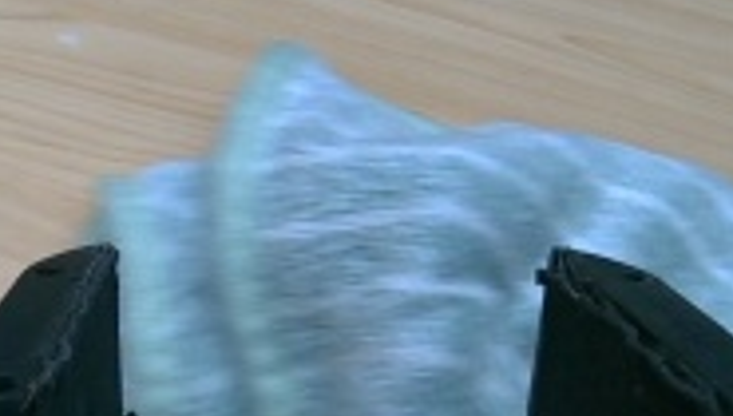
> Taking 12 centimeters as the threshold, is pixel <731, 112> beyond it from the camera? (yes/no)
Yes
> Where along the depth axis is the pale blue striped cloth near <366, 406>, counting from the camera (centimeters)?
The pale blue striped cloth near <366, 406> sits about 17 centimeters away.
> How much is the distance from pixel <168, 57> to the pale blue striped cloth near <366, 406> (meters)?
It comes to 0.13 meters.
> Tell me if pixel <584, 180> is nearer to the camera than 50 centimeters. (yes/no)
Yes
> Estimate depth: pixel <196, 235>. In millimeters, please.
199 millimeters or so.
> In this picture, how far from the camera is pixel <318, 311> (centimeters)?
19 centimeters, roughly.
